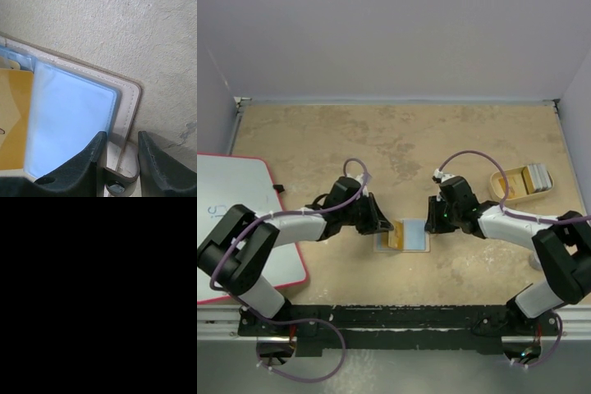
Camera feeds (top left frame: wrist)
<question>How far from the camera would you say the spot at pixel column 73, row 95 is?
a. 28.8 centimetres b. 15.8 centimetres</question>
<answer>b</answer>
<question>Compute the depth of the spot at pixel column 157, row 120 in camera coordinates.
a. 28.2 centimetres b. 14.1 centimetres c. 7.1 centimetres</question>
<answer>b</answer>
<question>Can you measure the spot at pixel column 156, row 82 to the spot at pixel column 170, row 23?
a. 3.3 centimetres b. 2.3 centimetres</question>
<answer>a</answer>
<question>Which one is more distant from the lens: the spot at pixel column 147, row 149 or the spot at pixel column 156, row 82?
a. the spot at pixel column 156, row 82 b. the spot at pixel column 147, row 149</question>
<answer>a</answer>
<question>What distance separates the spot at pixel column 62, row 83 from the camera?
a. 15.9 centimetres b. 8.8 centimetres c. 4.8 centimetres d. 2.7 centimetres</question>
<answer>a</answer>
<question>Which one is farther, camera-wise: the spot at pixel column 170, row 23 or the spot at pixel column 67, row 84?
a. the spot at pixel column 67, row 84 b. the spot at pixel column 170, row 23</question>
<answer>a</answer>
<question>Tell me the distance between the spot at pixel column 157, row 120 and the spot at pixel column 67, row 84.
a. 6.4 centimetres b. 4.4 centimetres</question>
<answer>a</answer>
